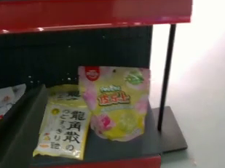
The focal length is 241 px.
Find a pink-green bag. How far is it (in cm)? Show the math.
Pixel: (114, 101)
Endpoints: (85, 102), (147, 105)
Size in the image = sqrt((147 - 85)^2 + (105 - 102)^2) = 62 px
Actual size: about 15.1 cm
Distance = focal length * actual size / size in the image = 241 * 15.1 / 62 = 58.7 cm
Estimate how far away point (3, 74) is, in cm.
75.4
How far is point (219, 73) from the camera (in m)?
1.663
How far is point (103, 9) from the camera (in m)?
0.314
